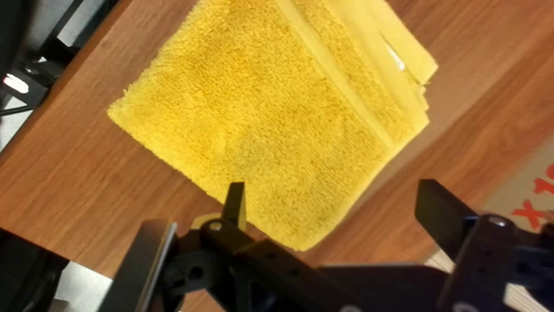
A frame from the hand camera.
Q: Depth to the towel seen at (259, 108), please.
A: 23.2 cm
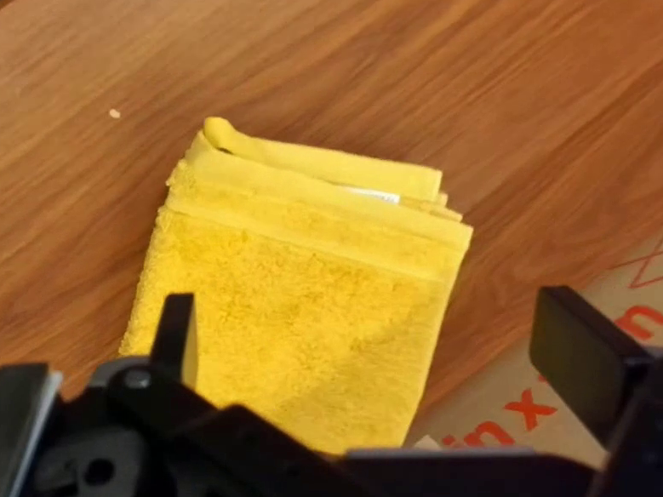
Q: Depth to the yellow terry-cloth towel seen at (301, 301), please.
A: 35.4 cm
